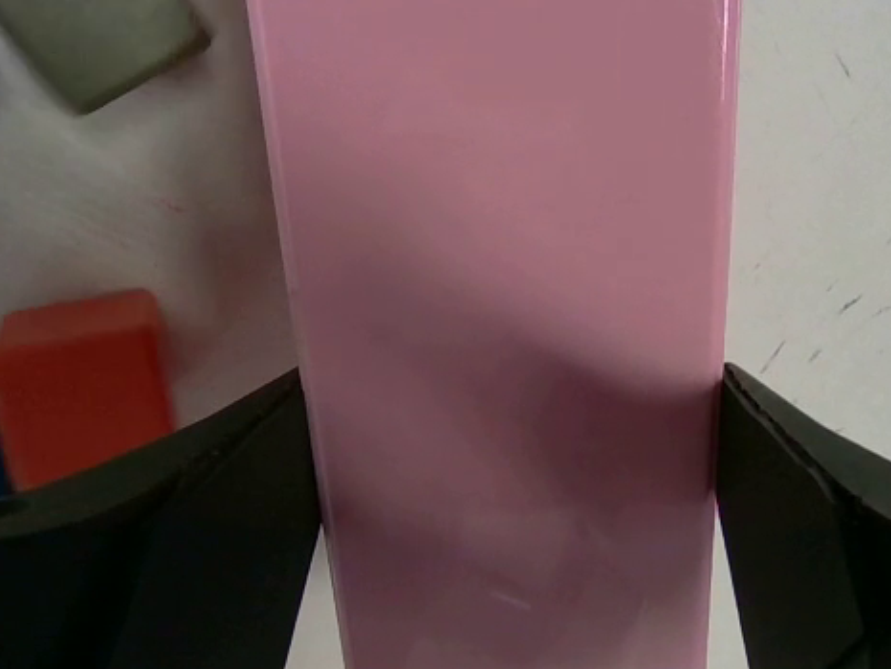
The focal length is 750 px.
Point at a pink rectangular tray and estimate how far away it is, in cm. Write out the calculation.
Location: (501, 207)
Edge pixels: (288, 283), (727, 283)
Size in pixels = 727 - 288 = 439 px
Real size ≈ 7.0 cm
Distance = focal length × real size / size in pixels = 750 × 7.0 / 439 = 12.0 cm
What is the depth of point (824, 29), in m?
0.26
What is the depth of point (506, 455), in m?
0.13
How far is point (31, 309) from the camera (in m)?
0.16
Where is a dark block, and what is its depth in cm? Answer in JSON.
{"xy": [87, 0], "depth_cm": 13.0}
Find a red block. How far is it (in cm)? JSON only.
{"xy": [77, 380], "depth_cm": 14.4}
